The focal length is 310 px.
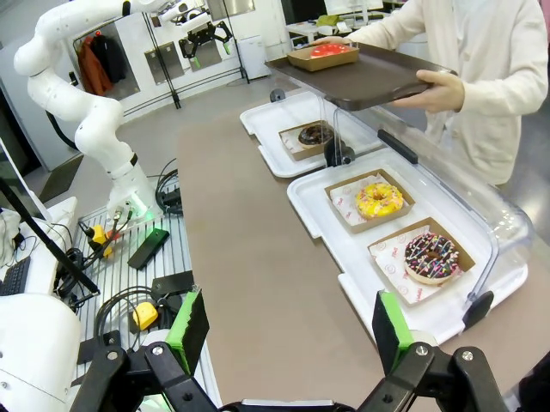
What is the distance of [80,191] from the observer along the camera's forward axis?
2.783 m

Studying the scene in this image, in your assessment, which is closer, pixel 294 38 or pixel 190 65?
pixel 294 38

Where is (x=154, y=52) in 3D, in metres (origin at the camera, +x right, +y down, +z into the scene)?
(-1.582, -2.092, 3.485)

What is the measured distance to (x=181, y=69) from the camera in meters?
3.765

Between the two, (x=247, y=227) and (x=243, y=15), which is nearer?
(x=247, y=227)

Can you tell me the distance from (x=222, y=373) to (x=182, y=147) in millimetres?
787

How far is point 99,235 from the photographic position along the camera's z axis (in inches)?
34.55

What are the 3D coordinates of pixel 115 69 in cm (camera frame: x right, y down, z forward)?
(-208.4, -186.5, 339.3)

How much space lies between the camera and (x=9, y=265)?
2.890 ft

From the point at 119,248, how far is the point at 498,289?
100.6 cm

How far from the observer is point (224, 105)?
3.437 m

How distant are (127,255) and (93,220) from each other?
313 mm

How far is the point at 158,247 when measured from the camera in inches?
34.95

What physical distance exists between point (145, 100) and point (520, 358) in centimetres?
447.7

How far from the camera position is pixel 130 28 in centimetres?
316.5

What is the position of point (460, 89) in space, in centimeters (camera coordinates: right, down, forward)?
(30.5, -20.4, 42.4)

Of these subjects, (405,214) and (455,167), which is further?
(405,214)

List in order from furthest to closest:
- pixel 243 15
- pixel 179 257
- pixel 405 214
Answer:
pixel 243 15 → pixel 179 257 → pixel 405 214

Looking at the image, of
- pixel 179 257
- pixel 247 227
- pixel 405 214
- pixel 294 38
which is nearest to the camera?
pixel 405 214

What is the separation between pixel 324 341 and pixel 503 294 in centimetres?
29.5

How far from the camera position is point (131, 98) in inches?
147.35

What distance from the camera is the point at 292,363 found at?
423mm

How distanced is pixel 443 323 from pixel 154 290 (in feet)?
2.183
